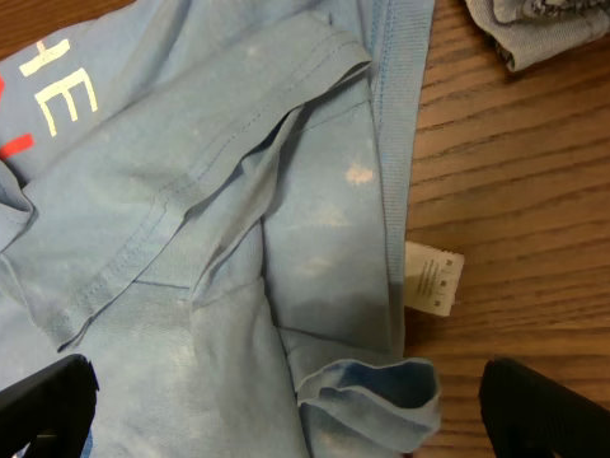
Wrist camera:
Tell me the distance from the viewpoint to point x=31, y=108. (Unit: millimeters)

204 mm

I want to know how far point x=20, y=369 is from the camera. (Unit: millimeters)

201 mm

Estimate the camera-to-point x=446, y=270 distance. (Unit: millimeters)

171 mm

